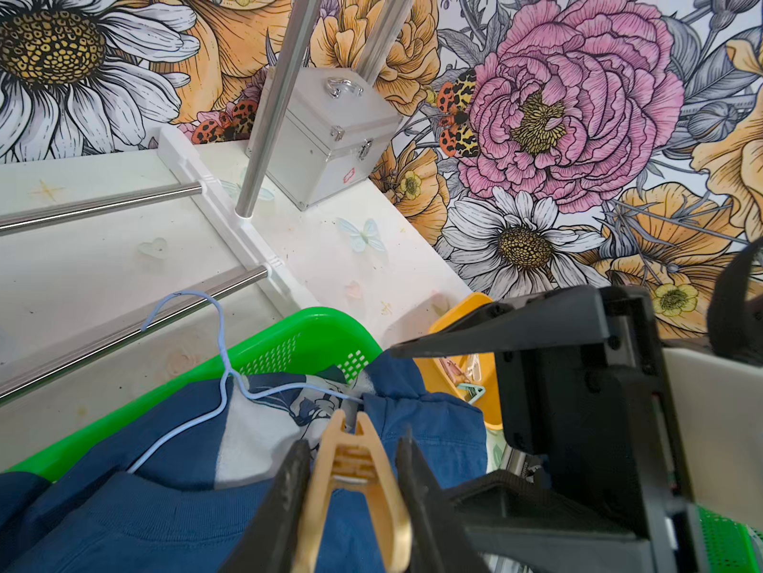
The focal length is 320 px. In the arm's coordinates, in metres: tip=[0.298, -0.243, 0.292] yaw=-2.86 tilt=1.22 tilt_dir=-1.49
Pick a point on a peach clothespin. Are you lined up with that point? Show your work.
Peach clothespin: at (354, 475)
Going straight down, the gripper lands at: (357, 459)
Error right in the image ≈ -0.002 m
Error up in the image ≈ -0.005 m
Image right, in the arm's axes = (cos(yaw), sin(yaw)) = (cos(-2.86), sin(-2.86)) = (-0.961, -0.278)
Image up, in the arm's axes = (-sin(yaw), cos(yaw)) = (0.278, -0.961)
Move = error right · image right + error up · image up = -0.002 · (-0.961, -0.278) + (-0.005) · (0.278, -0.961) = (0.001, 0.005) m
Goal = tip + move = (0.298, -0.243) + (0.001, 0.005) = (0.299, -0.238) m
Distance to move = √(0.001² + 0.005²) = 0.005 m
Lined up (within 0.02 m)? 0.005 < 0.02, so yes
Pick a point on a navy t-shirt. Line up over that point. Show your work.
Navy t-shirt: at (116, 526)
Going straight down, the gripper lands at: (357, 459)
Error right in the image ≈ -0.063 m
Error up in the image ≈ -0.007 m
Image right, in the arm's axes = (cos(yaw), sin(yaw)) = (cos(-2.86), sin(-2.86)) = (-0.961, -0.278)
Image up, in the arm's axes = (-sin(yaw), cos(yaw)) = (0.278, -0.961)
Move = error right · image right + error up · image up = -0.063 · (-0.961, -0.278) + (-0.007) · (0.278, -0.961) = (0.059, 0.024) m
Goal = tip + move = (0.298, -0.243) + (0.059, 0.024) = (0.357, -0.219) m
Distance to move = √(0.059² + 0.024²) = 0.064 m
Already lined up (within 0.02 m)? 0.064 ≥ 0.02, so no
